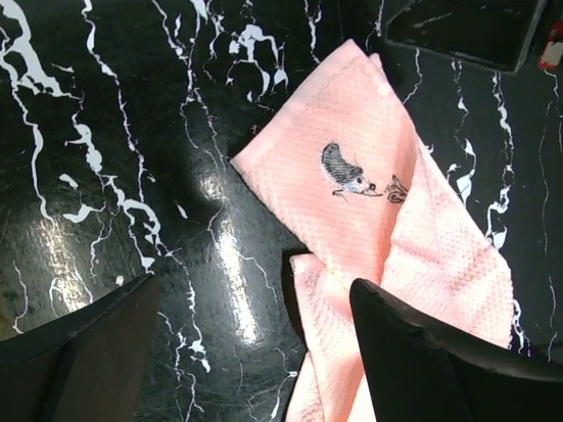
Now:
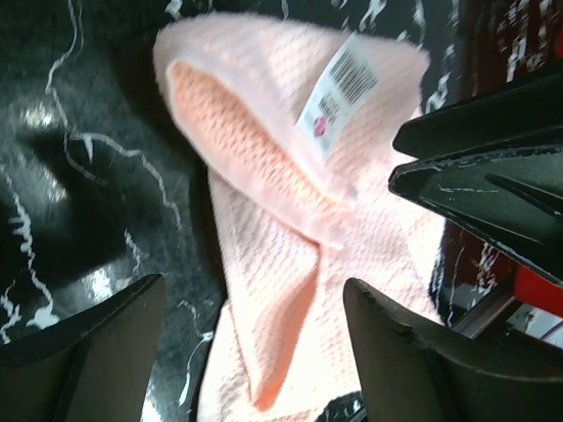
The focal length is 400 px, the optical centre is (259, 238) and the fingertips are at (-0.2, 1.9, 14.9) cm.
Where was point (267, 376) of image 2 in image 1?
[336, 411]
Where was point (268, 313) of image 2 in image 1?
[339, 364]
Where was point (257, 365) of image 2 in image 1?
[329, 401]
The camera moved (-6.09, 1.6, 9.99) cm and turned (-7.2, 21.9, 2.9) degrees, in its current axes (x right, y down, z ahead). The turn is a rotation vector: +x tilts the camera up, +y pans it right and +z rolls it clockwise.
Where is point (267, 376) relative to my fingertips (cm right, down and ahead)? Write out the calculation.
Match in image 1: (336, 411)
Lens distortion: small
With the camera's turn undone = (336, 411) rotated by (7.2, -21.9, -2.9) degrees = (188, 353)
Shift in x = 188 - 267 = -79 px
Pixels from centre = 188 - 259 = -71 px
Depth = (focal length × move right - pixels from centre × move ahead) / shift = (400 × (-6.09) - (-71) × 9.99) / (-79) = (-2436 - (-709.29)) / (-79) = -1726.71 / (-79) = 21.9 cm
Right of the camera = (x - centre x) × depth / focal length = (267 - 259) × 21.9 / 400 = 0.4 cm
Down from the camera = (y - centre y) × depth / focal length = (376 - 238) × 21.9 / 400 = 7.6 cm
From the fingertips = (right, down, depth) - fingertips = (0.4, 7.6, 21.9) - (-0.2, 1.9, 14.9) = (0.6, 5.7, 7.0) cm
Between the fingers? no
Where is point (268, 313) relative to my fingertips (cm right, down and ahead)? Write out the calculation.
Match in image 1: (339, 364)
Lens distortion: small
With the camera's turn undone = (339, 364) rotated by (7.2, -21.9, -2.9) degrees = (189, 309)
Shift in x = 189 - 268 = -79 px
Pixels from centre = 189 - 259 = -70 px
Depth = (focal length × move right - pixels from centre × move ahead) / shift = (400 × (-6.09) - (-70) × 9.99) / (-79) = (-2436 - (-699.3)) / (-79) = -1736.7 / (-79) = 22.0 cm
Right of the camera = (x - centre x) × depth / focal length = (268 - 259) × 22.0 / 400 = 0.5 cm
Down from the camera = (y - centre y) × depth / focal length = (313 - 238) × 22.0 / 400 = 4.1 cm
From the fingertips = (right, down, depth) - fingertips = (0.5, 4.1, 22.0) - (-0.2, 1.9, 14.9) = (0.7, 2.2, 7.1) cm
Between the fingers? no
